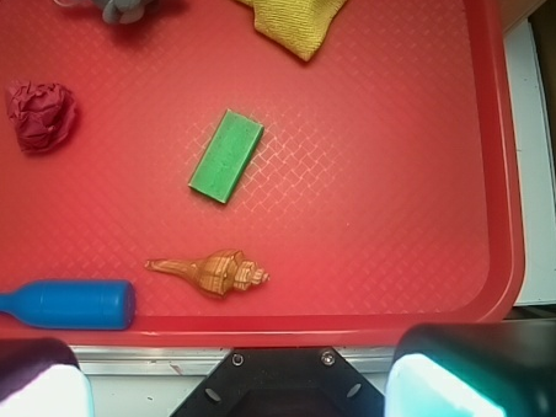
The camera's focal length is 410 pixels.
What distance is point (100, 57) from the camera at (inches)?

11.7 in

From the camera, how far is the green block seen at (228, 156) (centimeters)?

28.0 cm

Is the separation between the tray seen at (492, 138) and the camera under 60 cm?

yes

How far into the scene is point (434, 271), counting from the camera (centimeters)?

29.9 cm

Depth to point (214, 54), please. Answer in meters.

0.304 m

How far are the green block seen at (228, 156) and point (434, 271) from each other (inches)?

6.6 in

